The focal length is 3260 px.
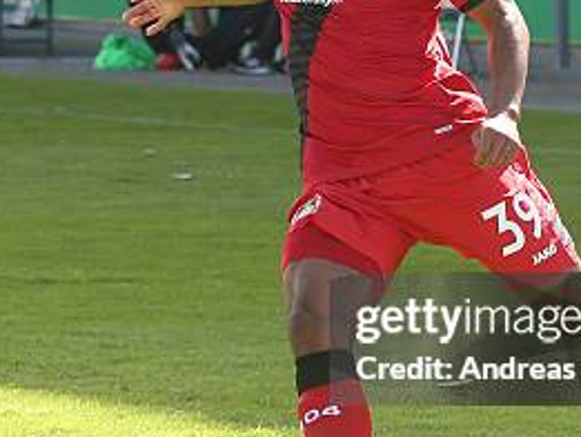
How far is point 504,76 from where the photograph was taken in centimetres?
807

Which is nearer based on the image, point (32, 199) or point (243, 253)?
point (243, 253)

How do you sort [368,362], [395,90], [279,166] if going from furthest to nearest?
[279,166] → [368,362] → [395,90]

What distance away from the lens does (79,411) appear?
33.9 feet

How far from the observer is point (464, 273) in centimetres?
1442

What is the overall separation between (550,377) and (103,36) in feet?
86.3

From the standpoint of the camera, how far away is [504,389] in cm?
1035

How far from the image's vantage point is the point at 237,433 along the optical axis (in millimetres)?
9896

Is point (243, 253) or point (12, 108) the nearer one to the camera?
point (243, 253)

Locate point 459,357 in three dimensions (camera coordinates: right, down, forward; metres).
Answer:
(0.55, 0.46, 10.72)

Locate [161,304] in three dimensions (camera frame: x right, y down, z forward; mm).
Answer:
(-525, 348, 13245)

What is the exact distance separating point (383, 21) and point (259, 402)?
8.59 ft

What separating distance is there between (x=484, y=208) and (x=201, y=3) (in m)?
1.09

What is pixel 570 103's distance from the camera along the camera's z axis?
25.3 metres

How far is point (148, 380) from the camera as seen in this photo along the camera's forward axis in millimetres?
11052

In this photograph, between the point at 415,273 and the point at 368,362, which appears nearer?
the point at 368,362

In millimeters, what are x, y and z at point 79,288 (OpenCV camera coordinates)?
(-896, 297, 13805)

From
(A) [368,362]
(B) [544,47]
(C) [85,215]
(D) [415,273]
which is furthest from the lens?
(B) [544,47]

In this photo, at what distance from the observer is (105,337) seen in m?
12.2

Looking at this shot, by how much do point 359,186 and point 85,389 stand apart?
286 cm

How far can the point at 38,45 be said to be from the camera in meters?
34.3

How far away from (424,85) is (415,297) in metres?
4.19

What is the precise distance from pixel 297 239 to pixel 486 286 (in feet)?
12.9
